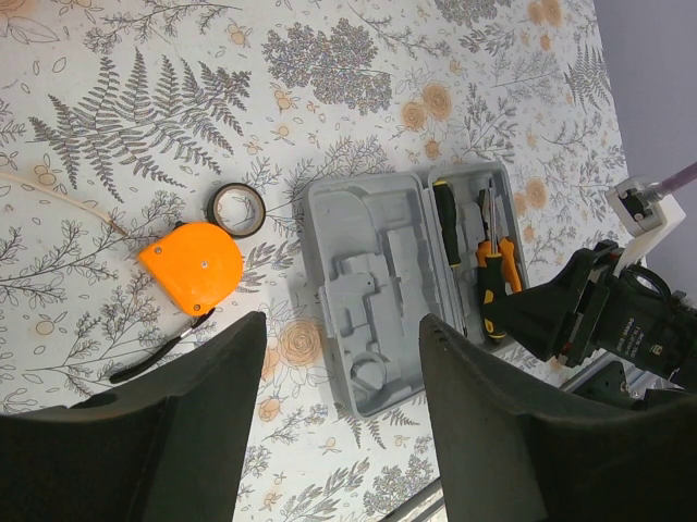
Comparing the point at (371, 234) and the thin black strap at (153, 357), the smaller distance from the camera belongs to the thin black strap at (153, 357).
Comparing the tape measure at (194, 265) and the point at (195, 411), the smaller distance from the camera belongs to the point at (195, 411).
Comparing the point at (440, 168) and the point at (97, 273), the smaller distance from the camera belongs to the point at (97, 273).
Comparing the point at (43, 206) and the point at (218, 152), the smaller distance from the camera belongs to the point at (43, 206).
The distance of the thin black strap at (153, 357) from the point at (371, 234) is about 204 millimetres.
